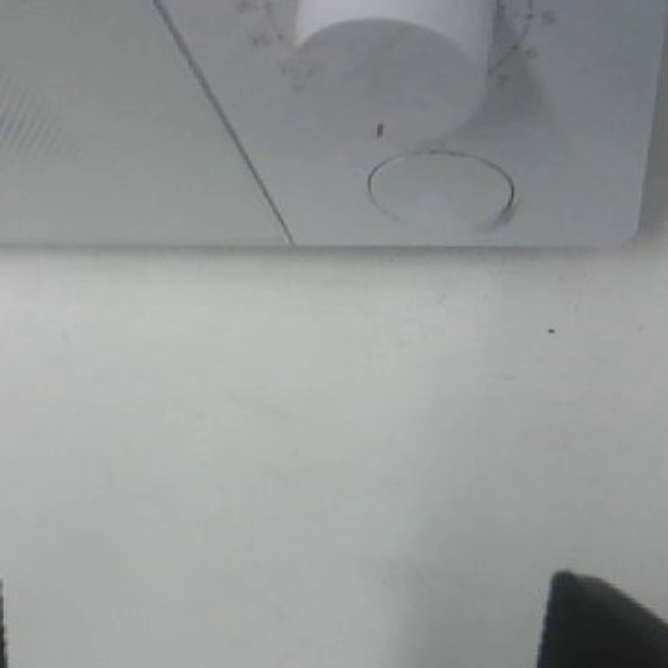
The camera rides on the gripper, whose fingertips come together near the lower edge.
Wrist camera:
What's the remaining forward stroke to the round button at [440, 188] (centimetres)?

13.2

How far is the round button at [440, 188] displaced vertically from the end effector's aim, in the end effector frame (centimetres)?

up by 4.1

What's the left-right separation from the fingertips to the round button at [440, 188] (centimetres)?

right by 4.5

